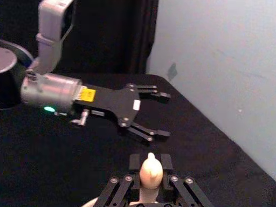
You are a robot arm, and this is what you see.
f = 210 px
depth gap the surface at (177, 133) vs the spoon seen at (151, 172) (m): 0.368
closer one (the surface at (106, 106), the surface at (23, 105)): surface at (106, 106)
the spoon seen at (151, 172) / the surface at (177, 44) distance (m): 0.659
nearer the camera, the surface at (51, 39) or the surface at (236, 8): surface at (51, 39)
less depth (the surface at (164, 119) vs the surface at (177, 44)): surface at (164, 119)
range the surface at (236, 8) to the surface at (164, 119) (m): 0.320
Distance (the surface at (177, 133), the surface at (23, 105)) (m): 0.375
